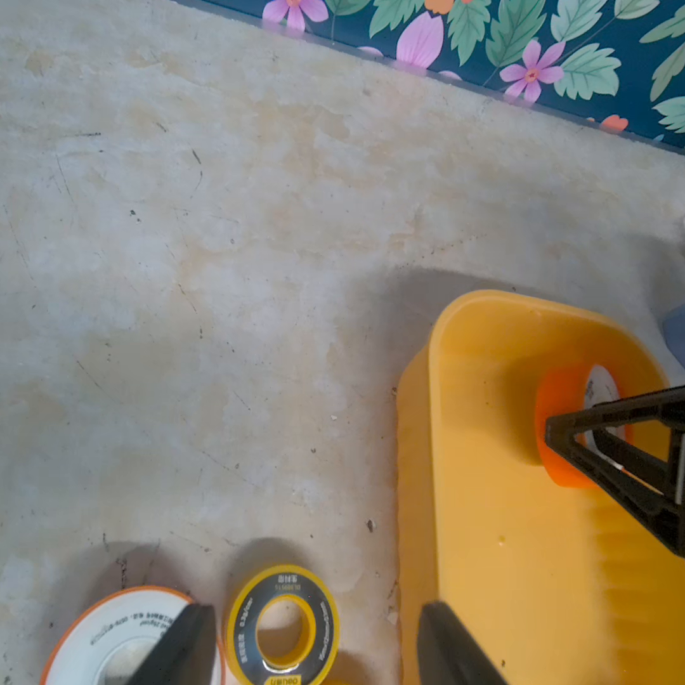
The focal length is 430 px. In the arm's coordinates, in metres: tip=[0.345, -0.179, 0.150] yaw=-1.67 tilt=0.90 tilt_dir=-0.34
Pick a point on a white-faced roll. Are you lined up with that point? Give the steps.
White-faced roll: pixel (103, 658)
Where the gripper would land if it went straight down: (248, 594)
Error right in the picture ≈ -0.062 m
Error up in the picture ≈ -0.022 m
Picture right, in the arm's axes = (cos(yaw), sin(yaw)) = (cos(-1.67), sin(-1.67)) = (-0.099, -0.995)
Picture up, in the arm's axes = (-sin(yaw), cos(yaw)) = (0.995, -0.099)
Move = error right × picture right + error up × picture up = -0.062 × (-0.099, -0.995) + (-0.022) × (0.995, -0.099) = (-0.016, 0.064) m
Target = tip + move = (0.345, -0.179) + (-0.016, 0.064) = (0.329, -0.115) m
Distance to move = √((-0.016)² + 0.064²) = 0.066 m
Lined up (within 0.02 m)? 0.066 ≥ 0.02, so no
